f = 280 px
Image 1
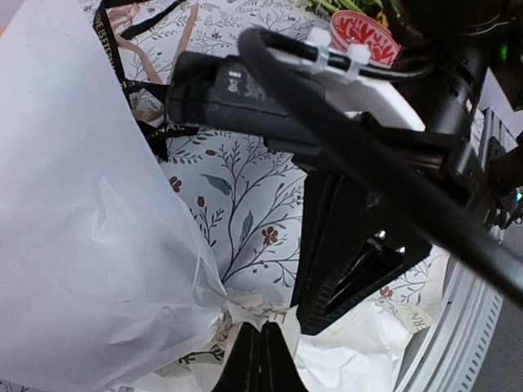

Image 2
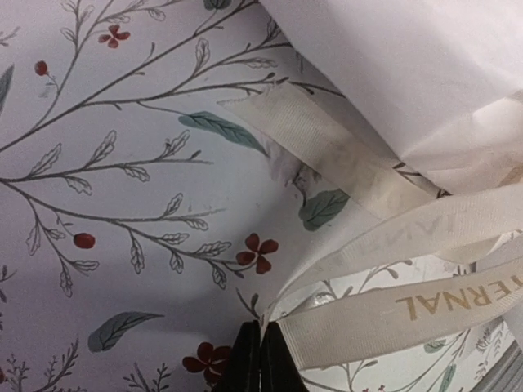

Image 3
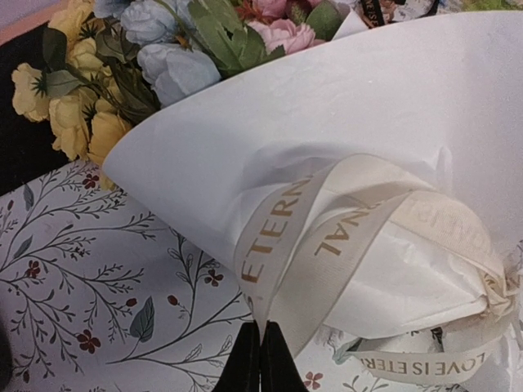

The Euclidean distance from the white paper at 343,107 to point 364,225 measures 7 centimeters.
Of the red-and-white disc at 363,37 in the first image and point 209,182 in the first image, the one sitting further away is the red-and-white disc at 363,37 in the first image.
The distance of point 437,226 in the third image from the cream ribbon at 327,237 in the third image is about 6 centimeters.
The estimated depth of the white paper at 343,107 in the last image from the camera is 14 centimeters.
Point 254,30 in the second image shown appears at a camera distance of 11 centimeters.
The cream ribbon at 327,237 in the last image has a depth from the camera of 11 centimeters.
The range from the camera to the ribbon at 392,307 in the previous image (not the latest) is 11 centimeters.
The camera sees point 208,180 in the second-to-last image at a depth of 10 centimeters.
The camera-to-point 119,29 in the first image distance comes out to 29 centimeters.
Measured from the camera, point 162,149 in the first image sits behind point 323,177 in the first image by 12 centimeters.
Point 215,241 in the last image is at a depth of 12 centimeters.
